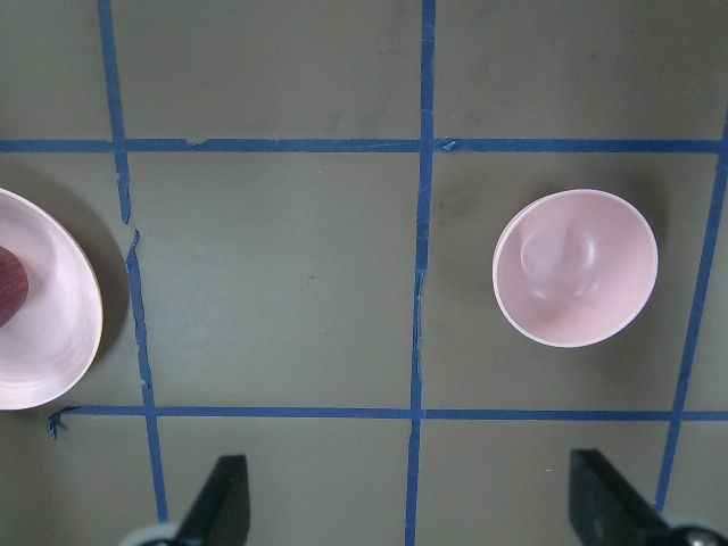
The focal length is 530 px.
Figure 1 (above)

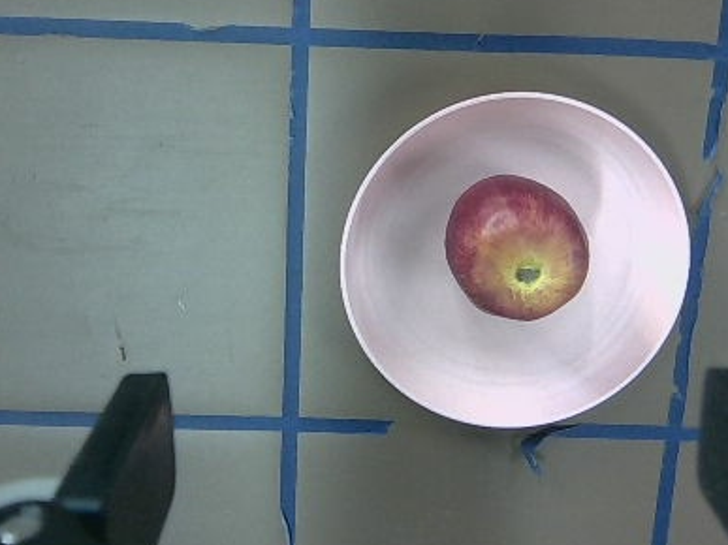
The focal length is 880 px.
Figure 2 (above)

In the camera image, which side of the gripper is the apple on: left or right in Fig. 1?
Left.
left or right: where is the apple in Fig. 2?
Right.
